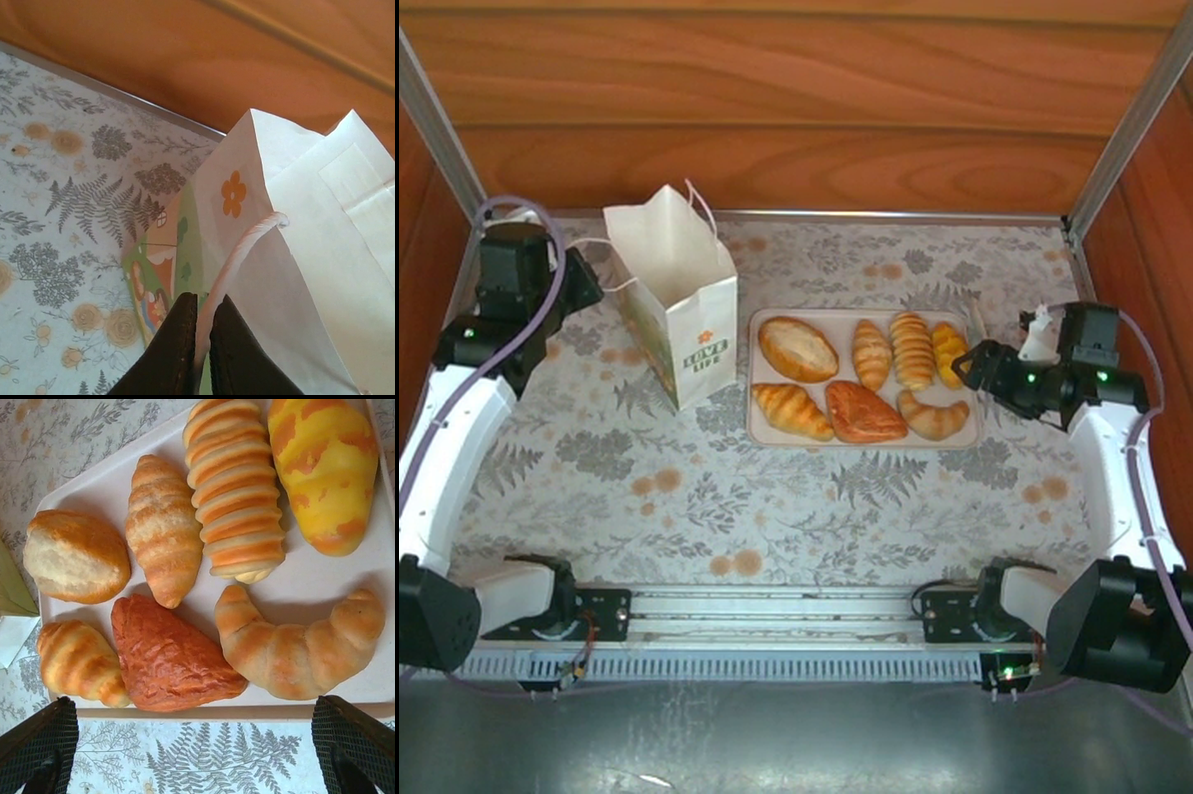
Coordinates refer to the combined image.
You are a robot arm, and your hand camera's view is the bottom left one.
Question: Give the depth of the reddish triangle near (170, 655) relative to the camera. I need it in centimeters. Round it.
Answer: Its depth is about 26 cm.

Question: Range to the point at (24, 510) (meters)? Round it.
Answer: Maybe 0.46 m.

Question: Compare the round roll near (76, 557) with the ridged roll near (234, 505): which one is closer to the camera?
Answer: The ridged roll is nearer.

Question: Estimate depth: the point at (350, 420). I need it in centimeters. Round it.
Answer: Maybe 20 cm.

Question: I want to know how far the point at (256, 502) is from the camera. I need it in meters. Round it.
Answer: Depth: 0.23 m.

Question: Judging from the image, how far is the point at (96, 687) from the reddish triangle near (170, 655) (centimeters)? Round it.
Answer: Looks like 11 cm.

